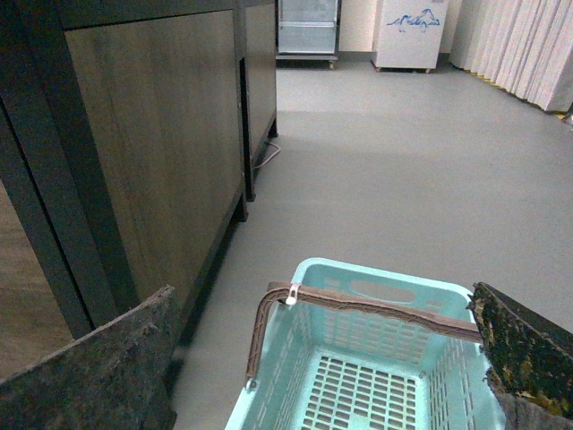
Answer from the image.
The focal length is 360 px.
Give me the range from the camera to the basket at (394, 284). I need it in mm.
Its depth is about 588 mm.
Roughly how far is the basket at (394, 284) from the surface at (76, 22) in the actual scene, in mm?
Roughly 532 mm.
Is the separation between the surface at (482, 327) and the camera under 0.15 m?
Yes.
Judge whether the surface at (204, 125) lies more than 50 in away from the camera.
No.
